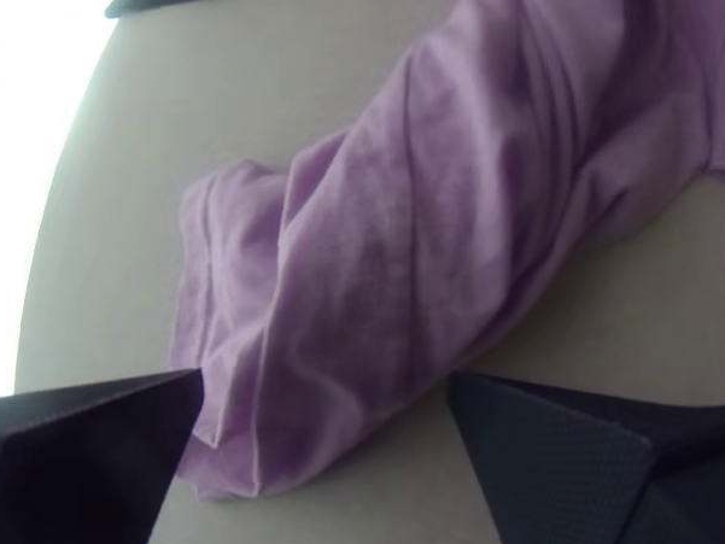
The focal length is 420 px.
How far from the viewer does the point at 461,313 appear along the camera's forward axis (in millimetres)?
103

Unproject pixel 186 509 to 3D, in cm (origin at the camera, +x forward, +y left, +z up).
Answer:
(16.3, 8.2, -11.5)

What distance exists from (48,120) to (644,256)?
457mm

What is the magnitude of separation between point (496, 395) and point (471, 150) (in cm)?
6.0

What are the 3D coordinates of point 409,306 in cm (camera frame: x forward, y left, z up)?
(10.3, -1.2, -0.9)

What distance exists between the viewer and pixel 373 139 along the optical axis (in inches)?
4.16

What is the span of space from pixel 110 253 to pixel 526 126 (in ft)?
0.736

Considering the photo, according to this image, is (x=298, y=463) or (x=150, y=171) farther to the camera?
(x=150, y=171)

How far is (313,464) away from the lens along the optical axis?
0.377 ft

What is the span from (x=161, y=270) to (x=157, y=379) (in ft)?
0.426

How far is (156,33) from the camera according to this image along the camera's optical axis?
0.814 ft

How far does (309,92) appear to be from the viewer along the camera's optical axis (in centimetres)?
18.2

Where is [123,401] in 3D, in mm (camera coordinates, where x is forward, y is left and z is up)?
(63, 43, -23)

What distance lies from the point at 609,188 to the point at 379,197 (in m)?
0.070

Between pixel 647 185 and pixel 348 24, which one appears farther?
pixel 348 24

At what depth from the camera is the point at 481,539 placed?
0.397 feet

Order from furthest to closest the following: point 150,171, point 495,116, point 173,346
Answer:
point 150,171
point 173,346
point 495,116

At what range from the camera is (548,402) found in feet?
0.220

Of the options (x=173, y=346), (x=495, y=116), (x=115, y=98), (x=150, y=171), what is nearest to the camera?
(x=495, y=116)

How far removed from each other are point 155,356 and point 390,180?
0.497 ft

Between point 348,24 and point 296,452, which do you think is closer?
point 296,452

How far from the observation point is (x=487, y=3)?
10.0 cm

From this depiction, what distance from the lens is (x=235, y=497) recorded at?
155 mm
